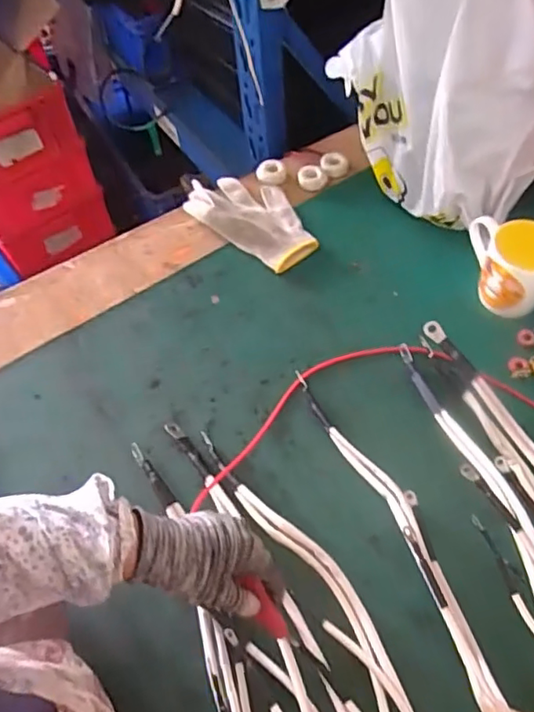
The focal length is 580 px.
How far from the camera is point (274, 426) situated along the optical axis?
0.655m

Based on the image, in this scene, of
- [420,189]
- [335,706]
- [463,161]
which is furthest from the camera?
[420,189]

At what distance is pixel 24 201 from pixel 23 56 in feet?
1.047

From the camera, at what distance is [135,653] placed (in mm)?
551

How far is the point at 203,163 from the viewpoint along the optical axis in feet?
4.575

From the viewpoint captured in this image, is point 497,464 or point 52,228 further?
point 52,228

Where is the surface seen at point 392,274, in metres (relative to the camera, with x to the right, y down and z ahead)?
(0.169, -0.108, 0.773)

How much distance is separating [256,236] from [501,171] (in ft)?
1.070

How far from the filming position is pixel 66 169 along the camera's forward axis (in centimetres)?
143.6

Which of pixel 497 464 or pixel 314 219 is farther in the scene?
pixel 314 219

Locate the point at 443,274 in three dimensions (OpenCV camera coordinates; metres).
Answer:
(0.237, -0.109, 0.767)

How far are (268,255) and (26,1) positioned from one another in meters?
0.857

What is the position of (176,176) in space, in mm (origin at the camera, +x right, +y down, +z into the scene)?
(-223, -447, 1505)

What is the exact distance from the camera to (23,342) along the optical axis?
75.3 centimetres

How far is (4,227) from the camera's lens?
1.503 meters

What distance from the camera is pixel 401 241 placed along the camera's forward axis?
810 mm

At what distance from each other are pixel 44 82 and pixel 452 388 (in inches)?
43.50

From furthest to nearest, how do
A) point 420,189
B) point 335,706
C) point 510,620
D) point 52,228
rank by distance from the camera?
point 52,228 > point 420,189 > point 510,620 > point 335,706

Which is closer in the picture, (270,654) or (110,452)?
(270,654)

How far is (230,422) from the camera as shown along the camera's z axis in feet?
2.184

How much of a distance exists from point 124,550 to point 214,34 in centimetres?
101.3

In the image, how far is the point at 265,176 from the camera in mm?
880

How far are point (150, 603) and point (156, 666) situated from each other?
0.057 m
